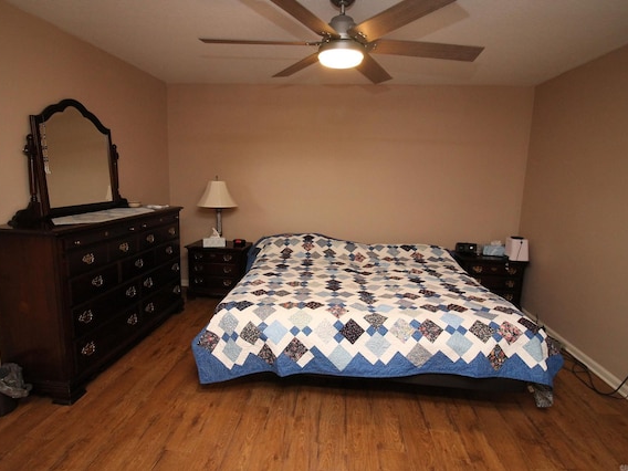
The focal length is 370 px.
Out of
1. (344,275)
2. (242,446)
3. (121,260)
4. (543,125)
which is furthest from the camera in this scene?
(543,125)

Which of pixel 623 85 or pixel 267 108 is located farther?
pixel 267 108

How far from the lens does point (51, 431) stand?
195 cm

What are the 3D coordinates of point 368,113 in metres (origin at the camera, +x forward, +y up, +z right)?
(3.98, 1.32, 0.59)

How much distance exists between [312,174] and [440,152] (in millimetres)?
1405

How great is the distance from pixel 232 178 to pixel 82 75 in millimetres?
1756

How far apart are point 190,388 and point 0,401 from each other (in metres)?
1.03

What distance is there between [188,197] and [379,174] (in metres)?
2.21

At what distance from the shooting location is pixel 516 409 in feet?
7.57

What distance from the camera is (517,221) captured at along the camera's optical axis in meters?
4.05

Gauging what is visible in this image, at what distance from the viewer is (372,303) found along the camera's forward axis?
7.94ft

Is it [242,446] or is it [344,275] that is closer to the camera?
[242,446]

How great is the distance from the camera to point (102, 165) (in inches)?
119

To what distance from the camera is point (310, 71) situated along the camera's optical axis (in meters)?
3.42

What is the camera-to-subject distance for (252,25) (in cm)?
240

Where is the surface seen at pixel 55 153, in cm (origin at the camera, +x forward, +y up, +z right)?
(247, 57, -178)

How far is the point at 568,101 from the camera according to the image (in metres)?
3.29

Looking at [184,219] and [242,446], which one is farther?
[184,219]

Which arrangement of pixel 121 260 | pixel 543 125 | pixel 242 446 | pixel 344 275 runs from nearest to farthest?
pixel 242 446, pixel 121 260, pixel 344 275, pixel 543 125

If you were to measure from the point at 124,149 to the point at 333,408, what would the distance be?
2862mm

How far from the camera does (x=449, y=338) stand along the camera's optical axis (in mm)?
2180

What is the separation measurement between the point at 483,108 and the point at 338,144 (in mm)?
1544

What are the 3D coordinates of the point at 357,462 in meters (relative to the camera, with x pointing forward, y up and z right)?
(1.84, -1.13, 0.22)
